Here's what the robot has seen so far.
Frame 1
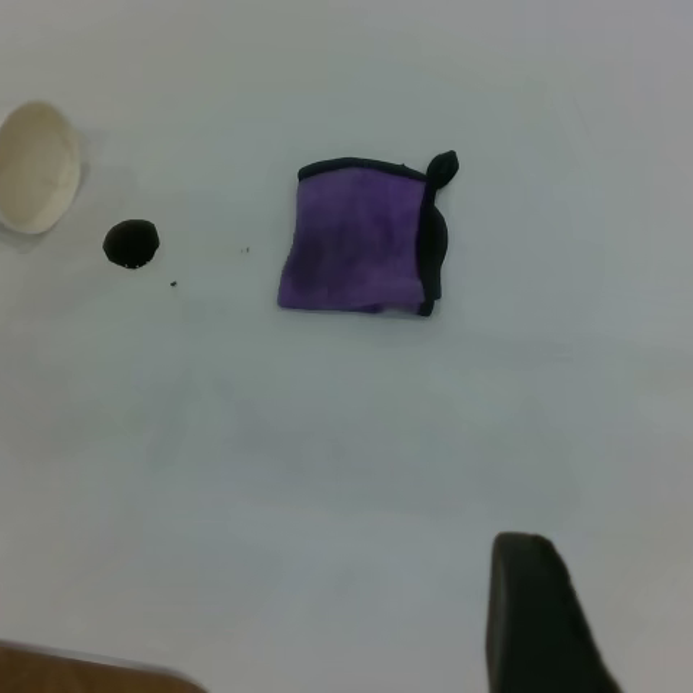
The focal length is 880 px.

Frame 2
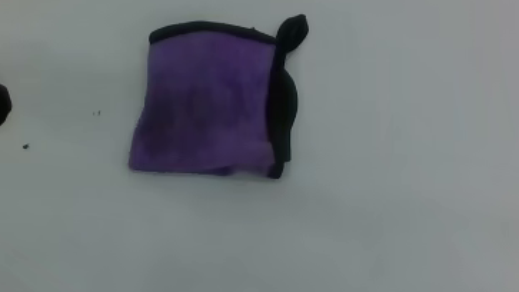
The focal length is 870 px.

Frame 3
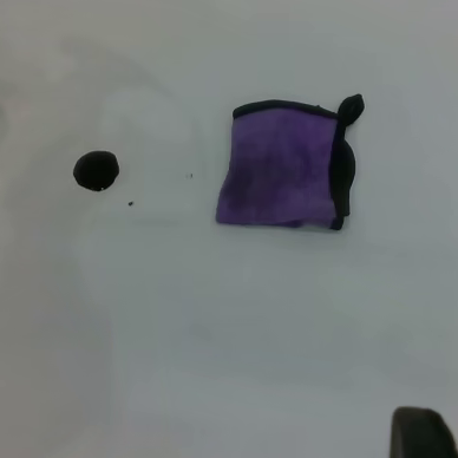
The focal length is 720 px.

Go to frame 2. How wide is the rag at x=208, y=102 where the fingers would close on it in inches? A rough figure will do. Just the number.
4
